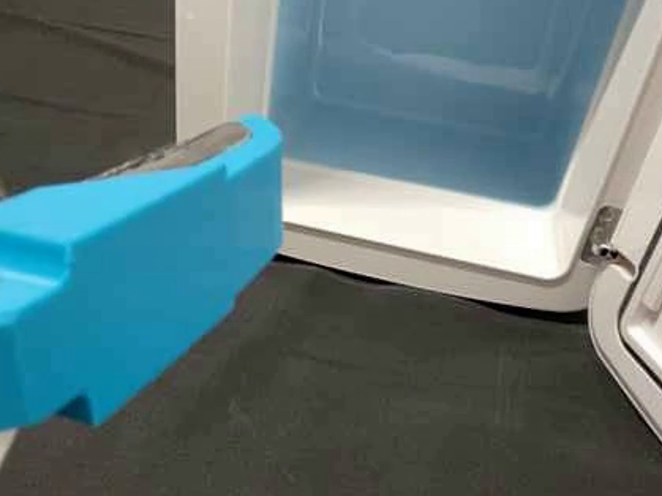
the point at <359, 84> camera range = 57.3 cm.
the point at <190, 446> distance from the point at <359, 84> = 36.2 cm.
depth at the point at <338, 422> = 32.1 cm.
